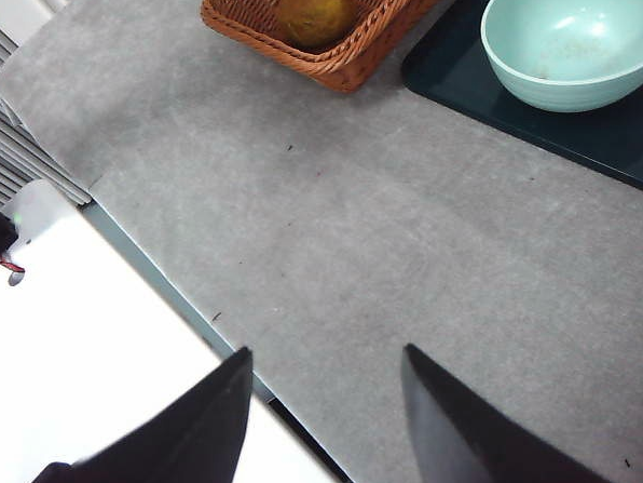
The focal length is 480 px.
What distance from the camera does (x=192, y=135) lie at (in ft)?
1.559

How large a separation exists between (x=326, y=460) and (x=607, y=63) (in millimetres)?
338

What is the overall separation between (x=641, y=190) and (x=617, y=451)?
0.159 meters

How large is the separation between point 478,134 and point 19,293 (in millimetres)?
428

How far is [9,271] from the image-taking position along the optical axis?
1.557 ft

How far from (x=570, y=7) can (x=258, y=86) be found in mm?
272

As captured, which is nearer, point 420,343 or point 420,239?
point 420,343

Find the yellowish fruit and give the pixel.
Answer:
(316, 12)

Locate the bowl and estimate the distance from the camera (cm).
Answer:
(576, 48), 36.5 cm

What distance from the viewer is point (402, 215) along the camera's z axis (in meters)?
0.357

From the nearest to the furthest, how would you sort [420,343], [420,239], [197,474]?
[197,474], [420,343], [420,239]

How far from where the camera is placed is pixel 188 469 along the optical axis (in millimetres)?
81

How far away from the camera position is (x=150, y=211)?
448 millimetres

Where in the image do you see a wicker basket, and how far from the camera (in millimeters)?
[342, 61], 368 millimeters

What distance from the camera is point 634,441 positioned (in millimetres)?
252

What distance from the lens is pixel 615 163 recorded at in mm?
317

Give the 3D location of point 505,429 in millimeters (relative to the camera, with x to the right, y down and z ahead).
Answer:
(31, 31, 81)

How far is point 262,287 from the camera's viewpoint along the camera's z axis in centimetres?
37.0

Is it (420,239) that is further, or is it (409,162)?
(409,162)

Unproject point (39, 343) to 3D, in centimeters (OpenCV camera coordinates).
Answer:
(-24.2, 8.7, 42.1)
